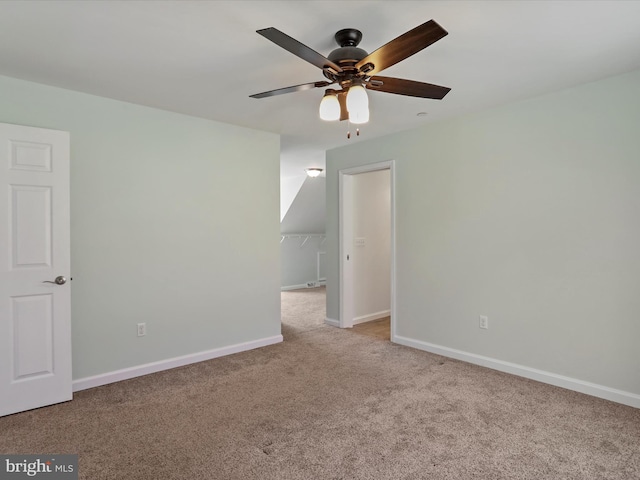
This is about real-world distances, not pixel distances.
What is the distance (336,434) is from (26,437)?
1.87 metres

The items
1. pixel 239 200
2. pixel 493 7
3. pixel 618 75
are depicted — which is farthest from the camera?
pixel 239 200

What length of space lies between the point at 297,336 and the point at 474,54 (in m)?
3.35

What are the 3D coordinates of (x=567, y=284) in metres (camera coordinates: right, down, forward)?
(1.94, 0.35, 2.94)

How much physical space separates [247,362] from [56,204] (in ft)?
6.78

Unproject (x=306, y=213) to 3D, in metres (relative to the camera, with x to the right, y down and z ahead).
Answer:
(-0.27, -0.53, 7.51)

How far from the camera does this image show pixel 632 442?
219 cm

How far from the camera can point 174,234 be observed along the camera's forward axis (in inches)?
137

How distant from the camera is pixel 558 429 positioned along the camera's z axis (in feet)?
7.64

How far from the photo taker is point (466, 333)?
3.57 m

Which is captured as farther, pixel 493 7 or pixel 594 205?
pixel 594 205

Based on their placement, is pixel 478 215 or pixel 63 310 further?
pixel 478 215

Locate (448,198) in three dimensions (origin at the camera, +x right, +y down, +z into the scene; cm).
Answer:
(127, -41, 370)

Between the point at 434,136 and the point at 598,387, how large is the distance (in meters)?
2.54

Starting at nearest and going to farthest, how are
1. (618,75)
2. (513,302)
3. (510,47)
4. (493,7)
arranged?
(493,7), (510,47), (618,75), (513,302)

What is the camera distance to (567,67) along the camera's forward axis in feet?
8.26

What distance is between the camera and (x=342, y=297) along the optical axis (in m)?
4.78

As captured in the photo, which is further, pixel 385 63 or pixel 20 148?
pixel 20 148

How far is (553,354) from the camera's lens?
9.89 feet

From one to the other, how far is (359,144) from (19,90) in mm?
3225

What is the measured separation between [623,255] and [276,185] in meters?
3.17

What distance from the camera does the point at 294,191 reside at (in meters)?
6.98

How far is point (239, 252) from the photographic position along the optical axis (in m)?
3.94
